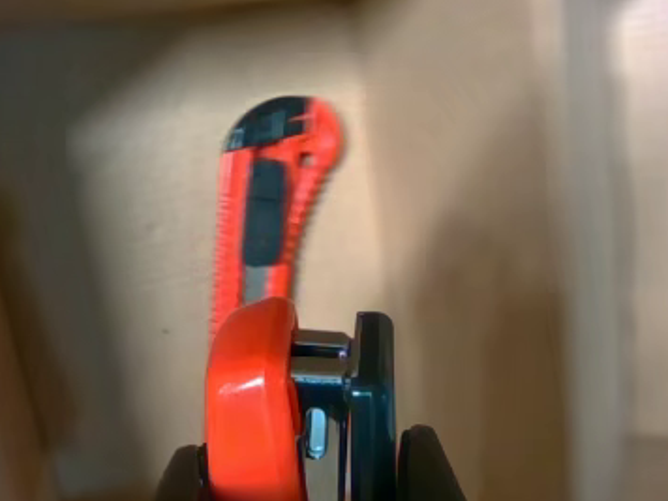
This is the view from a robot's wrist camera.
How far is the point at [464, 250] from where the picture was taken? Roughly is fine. 18 cm
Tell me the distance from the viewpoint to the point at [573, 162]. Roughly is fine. 14 cm
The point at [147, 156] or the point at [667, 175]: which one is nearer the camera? the point at [147, 156]
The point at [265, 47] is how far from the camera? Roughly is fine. 19 cm
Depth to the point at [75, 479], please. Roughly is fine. 20 cm
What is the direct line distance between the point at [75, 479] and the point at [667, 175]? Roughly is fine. 24 cm
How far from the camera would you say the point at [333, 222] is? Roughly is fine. 21 cm
